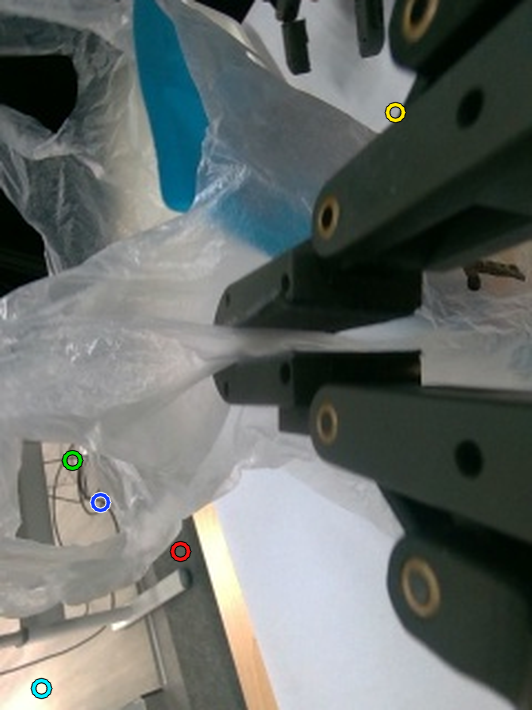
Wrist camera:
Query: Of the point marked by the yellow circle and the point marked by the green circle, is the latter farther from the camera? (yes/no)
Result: Yes
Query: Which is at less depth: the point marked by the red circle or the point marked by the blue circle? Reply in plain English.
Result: When the point marked by the red circle and the point marked by the blue circle are compared by distance to the camera, the closer is the point marked by the red circle.
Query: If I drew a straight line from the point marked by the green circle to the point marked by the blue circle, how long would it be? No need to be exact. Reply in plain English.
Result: Measured in 3D, the distance from the point marked by the green circle to the point marked by the blue circle is 0.4 m.
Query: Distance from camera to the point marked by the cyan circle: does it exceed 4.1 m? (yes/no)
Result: No
